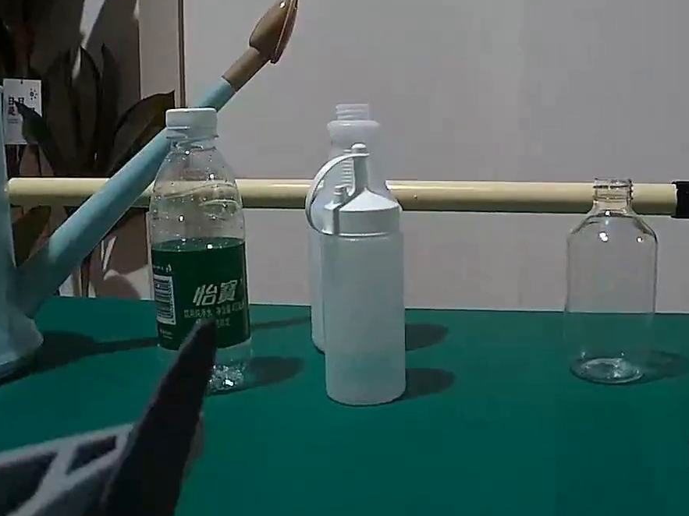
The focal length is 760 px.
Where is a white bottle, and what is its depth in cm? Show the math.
Location: (360, 231)
Edges: (322, 277), (403, 270)
Size in the image = √((403 - 322)² + (277 - 270)²) = 81 px
Physical size ≈ 5.0 cm
Depth = focal length × physical size / size in the image = 760 × 5.0 / 81 = 46.9 cm
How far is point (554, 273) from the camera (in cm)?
153.3
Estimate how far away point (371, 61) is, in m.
1.693
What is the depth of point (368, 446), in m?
0.417
